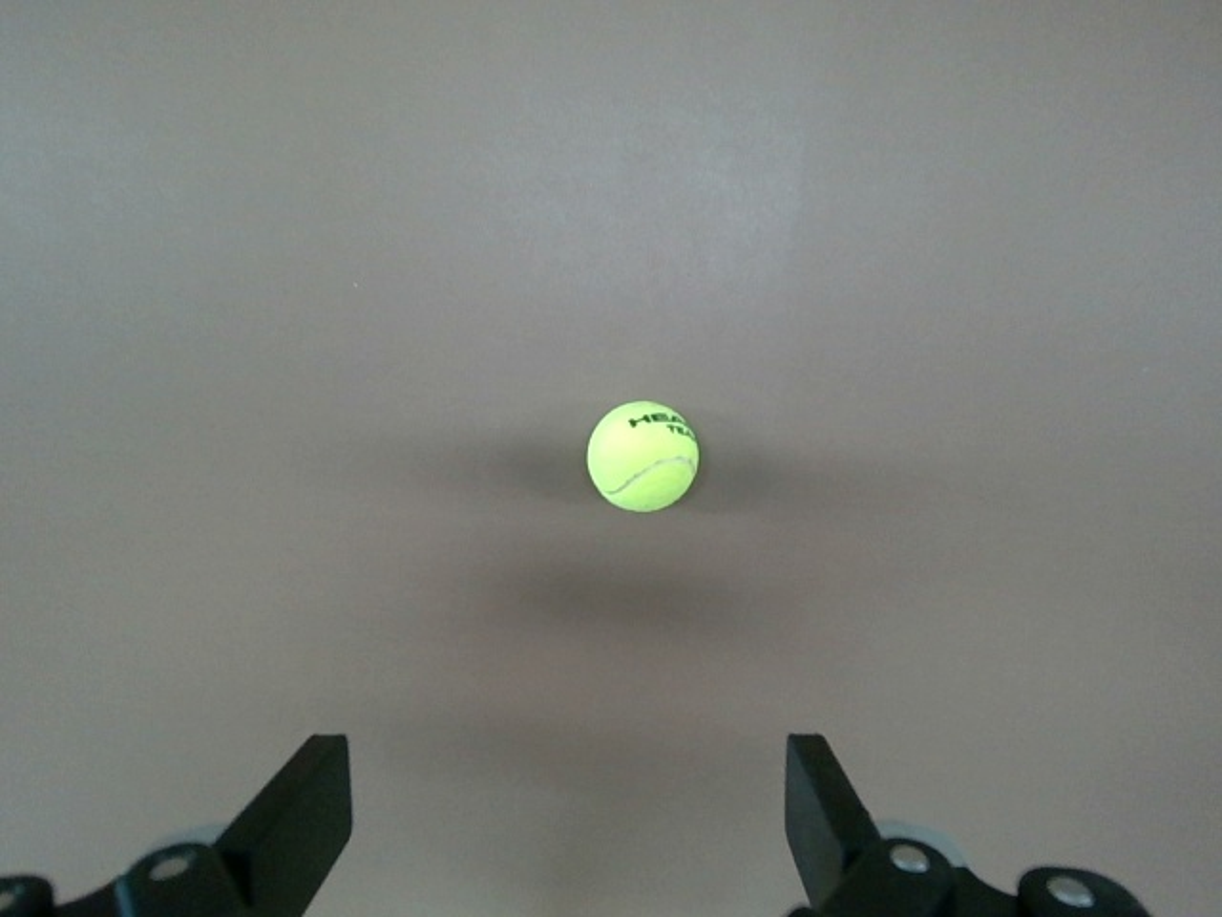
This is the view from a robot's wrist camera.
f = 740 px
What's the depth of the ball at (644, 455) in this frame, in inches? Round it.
16 in
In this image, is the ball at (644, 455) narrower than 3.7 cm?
no
